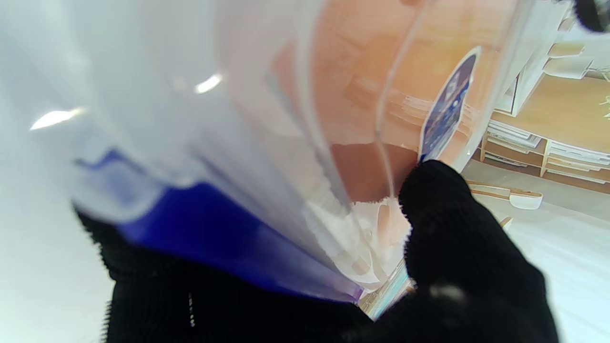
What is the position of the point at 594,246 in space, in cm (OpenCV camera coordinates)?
(50.6, 12.0, 43.1)

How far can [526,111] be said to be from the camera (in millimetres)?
620

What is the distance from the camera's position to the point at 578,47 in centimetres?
59.3

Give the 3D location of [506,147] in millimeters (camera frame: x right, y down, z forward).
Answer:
(519, -70, 636)

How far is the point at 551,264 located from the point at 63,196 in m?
0.636

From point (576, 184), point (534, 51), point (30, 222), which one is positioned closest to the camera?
point (30, 222)

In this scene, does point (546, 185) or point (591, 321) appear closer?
point (591, 321)

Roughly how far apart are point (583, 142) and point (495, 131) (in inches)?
6.22

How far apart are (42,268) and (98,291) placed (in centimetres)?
2.7

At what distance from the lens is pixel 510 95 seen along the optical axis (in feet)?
2.043

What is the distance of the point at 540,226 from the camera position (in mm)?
490

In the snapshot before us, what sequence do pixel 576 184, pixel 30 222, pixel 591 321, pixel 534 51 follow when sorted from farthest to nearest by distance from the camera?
pixel 534 51 → pixel 576 184 → pixel 591 321 → pixel 30 222

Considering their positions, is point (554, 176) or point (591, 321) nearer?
point (591, 321)

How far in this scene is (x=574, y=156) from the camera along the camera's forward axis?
0.547 m

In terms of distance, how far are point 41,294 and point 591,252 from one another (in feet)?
2.243

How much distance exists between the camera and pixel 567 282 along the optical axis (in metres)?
0.408

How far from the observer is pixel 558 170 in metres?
0.554

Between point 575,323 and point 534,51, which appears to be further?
point 534,51

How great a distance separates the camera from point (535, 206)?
1.707ft

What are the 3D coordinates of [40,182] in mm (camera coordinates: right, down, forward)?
(-84, 2, 85)

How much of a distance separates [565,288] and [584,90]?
0.452m

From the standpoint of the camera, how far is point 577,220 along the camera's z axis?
47.1 cm

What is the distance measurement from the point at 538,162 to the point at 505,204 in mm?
142
